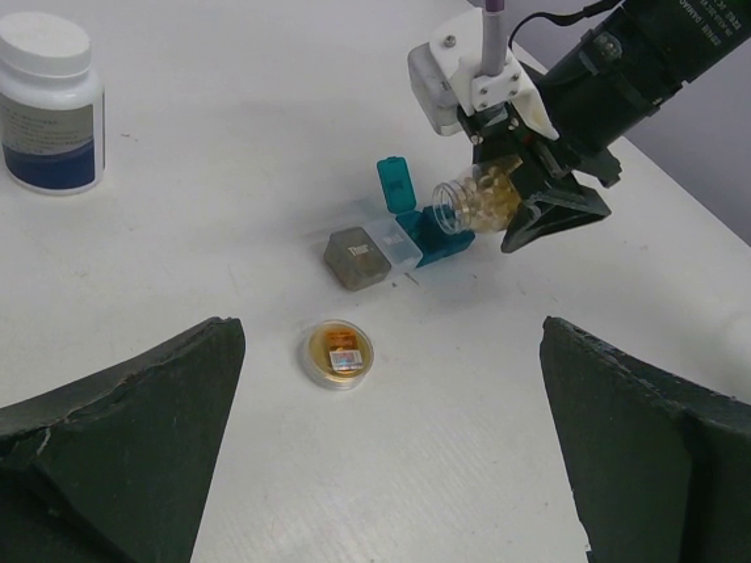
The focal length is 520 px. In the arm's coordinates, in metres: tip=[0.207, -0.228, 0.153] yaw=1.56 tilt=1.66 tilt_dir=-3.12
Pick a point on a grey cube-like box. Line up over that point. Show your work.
Grey cube-like box: pixel (353, 256)
Going straight down, the gripper lands at: (277, 495)
Gap right in the picture ~ 0.019 m
Gap up in the picture ~ 0.142 m
Picture right, in the arm's axes = (cos(yaw), sin(yaw)) = (cos(1.56), sin(1.56)) = (0.011, 1.000)
Picture up, in the arm's axes = (-sin(yaw), cos(yaw)) = (-1.000, 0.011)
Move = gap right * picture right + gap up * picture up = 0.019 * (0.011, 1.000) + 0.142 * (-1.000, 0.011) = (-0.142, 0.021) m
Target = tip + move = (0.207, -0.228) + (-0.142, 0.021) = (0.065, -0.207) m
Distance to move = sqrt((-0.142)**2 + 0.021**2) = 0.144 m
Lined up before the move (within 0.02 m)? 0.144 >= 0.02, so no
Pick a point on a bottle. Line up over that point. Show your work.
Bottle: pixel (47, 91)
Going straight down, the gripper lands at: (277, 495)
Gap right in the picture ~ -0.158 m
Gap up in the picture ~ 0.145 m
Picture right, in the arm's axes = (cos(yaw), sin(yaw)) = (cos(1.56), sin(1.56)) = (0.011, 1.000)
Picture up, in the arm's axes = (-sin(yaw), cos(yaw)) = (-1.000, 0.011)
Move = gap right * picture right + gap up * picture up = -0.158 * (0.011, 1.000) + 0.145 * (-1.000, 0.011) = (-0.147, -0.156) m
Target = tip + move = (0.207, -0.228) + (-0.147, -0.156) = (0.060, -0.384) m
Distance to move = sqrt((-0.147)**2 + (-0.156)**2) = 0.214 m
Lined up before the move (within 0.02 m)? 0.214 >= 0.02, so no
